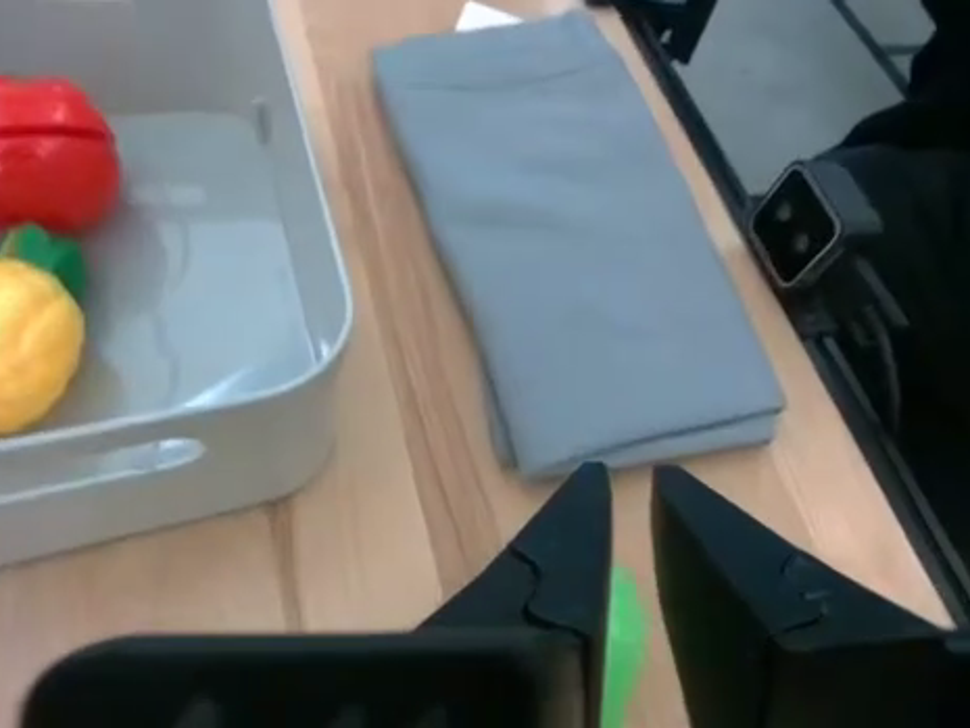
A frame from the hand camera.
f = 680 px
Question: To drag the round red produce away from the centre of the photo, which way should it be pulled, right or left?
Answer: Left.

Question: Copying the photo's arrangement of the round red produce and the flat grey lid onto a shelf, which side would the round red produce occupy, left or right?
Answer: Left.

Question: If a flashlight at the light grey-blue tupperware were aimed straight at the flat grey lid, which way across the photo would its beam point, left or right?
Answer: Right.

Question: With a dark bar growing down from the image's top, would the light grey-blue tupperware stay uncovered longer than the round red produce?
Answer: Yes.

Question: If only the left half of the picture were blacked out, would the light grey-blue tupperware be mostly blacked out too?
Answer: Yes.

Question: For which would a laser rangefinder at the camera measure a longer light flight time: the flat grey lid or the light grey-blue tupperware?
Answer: The flat grey lid.

